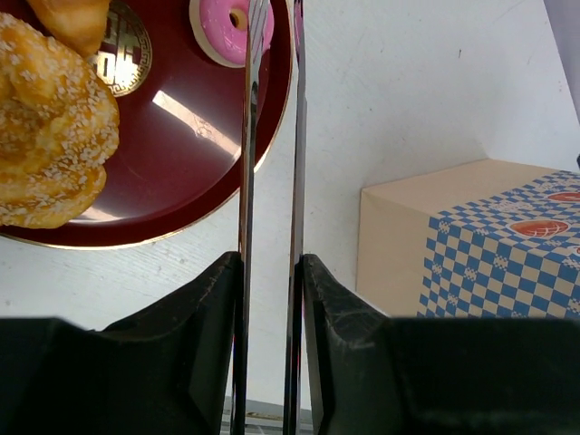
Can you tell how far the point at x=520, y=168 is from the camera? 49.9 cm
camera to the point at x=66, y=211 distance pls 20.8 cm
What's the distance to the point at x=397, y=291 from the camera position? 42.2 cm
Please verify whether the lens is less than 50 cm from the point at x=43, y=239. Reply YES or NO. YES
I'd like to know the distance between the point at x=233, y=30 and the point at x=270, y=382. 41.2 cm
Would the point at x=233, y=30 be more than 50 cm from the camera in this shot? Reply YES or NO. NO
